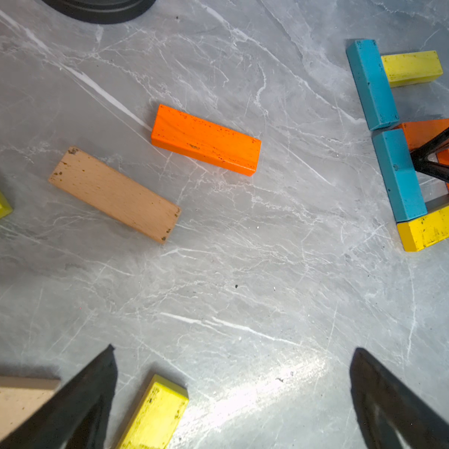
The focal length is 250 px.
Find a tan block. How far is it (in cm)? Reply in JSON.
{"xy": [113, 195], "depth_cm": 18.1}
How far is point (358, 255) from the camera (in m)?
0.25
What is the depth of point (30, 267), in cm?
17.4
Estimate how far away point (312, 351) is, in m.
0.22
